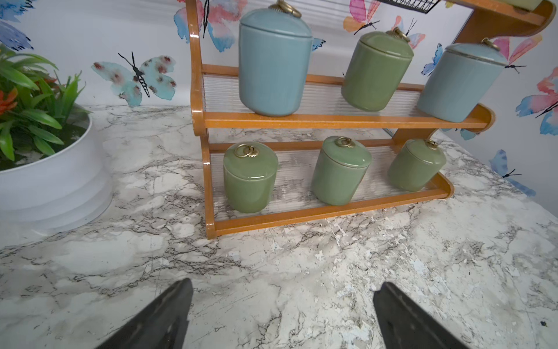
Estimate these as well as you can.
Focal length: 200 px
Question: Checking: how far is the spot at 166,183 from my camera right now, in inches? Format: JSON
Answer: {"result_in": 13}

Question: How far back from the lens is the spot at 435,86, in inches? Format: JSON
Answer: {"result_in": 12}

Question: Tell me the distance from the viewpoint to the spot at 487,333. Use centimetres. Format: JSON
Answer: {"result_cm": 27}

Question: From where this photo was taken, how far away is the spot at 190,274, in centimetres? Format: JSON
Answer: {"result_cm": 25}

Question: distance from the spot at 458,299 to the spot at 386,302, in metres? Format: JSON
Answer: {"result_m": 0.32}

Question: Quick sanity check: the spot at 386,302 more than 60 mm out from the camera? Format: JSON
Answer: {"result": true}

